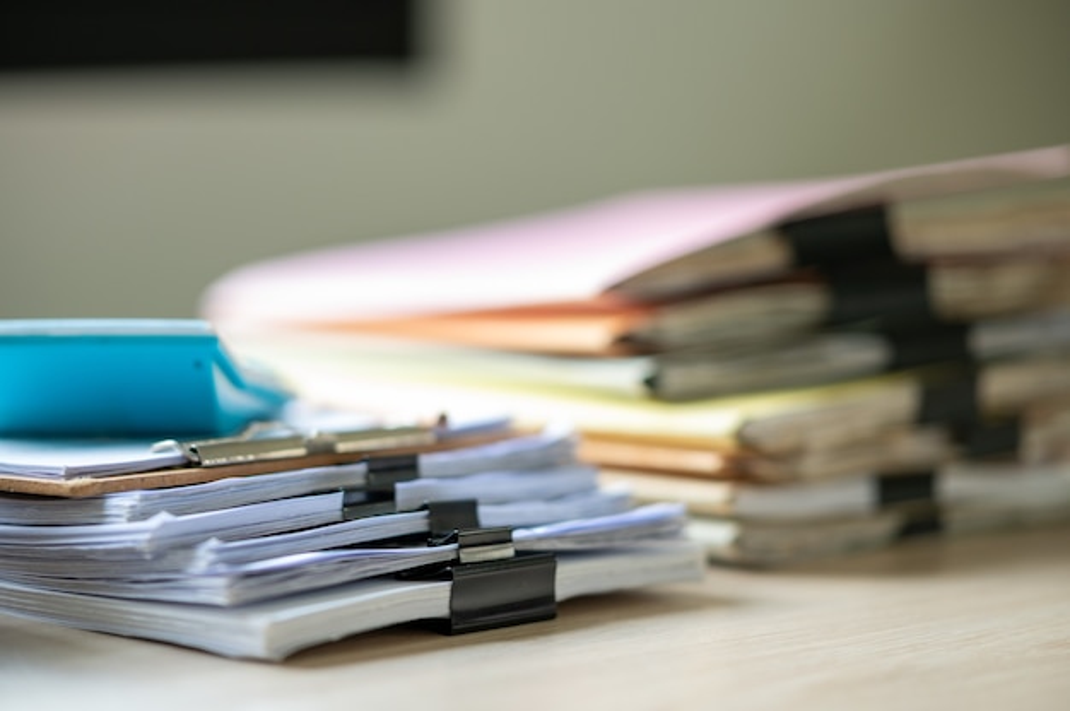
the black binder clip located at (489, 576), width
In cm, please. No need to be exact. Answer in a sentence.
The black binder clip located at (489, 576) has a width of 5 centimetres.
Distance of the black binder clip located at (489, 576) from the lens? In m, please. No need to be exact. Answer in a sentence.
The estimated depth of the black binder clip located at (489, 576) from the camera is 0.99 metres.
